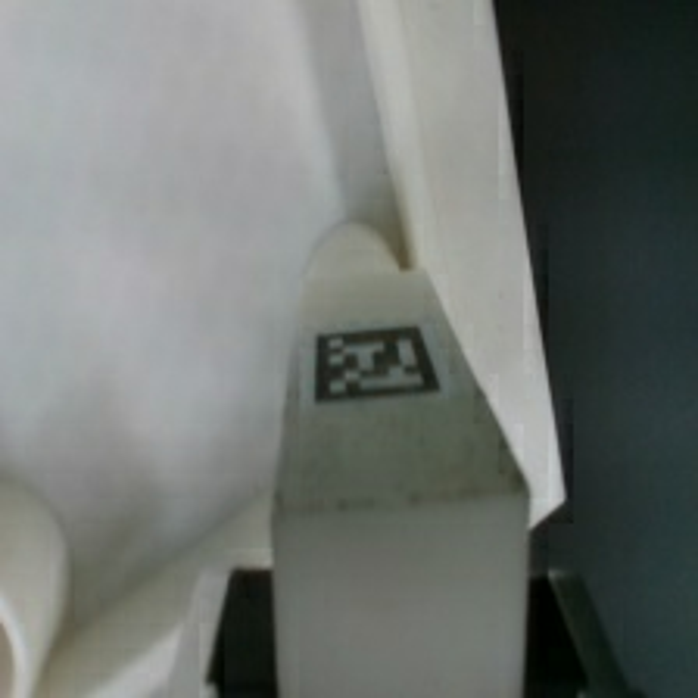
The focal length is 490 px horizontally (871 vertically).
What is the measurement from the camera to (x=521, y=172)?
155 mm

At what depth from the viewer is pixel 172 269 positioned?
0.486 feet

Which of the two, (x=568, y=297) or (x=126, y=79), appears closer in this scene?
(x=126, y=79)

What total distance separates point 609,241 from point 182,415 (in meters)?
0.14

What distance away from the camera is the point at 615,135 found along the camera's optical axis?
0.511ft

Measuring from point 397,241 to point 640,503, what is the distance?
4.22 inches

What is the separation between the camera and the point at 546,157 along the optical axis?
6.08 inches

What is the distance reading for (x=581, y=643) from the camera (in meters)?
0.07

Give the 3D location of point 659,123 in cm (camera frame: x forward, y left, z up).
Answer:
(15.7, -9.7, 3.9)

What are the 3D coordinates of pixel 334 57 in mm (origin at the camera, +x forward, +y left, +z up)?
(142, 6, 47)

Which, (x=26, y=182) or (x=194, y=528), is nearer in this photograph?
(x=26, y=182)

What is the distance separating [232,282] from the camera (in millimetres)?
151

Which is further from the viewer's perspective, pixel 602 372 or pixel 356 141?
pixel 602 372

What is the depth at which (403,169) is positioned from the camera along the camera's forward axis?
0.12 meters

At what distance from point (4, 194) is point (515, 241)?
0.466 feet

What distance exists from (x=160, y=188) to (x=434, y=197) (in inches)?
3.13

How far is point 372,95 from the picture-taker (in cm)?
14.5

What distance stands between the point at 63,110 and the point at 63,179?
0.01 meters

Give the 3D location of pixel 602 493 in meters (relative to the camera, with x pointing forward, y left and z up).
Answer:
(0.177, -0.089, -0.030)

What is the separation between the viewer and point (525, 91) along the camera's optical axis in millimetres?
150

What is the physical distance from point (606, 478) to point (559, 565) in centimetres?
2.4
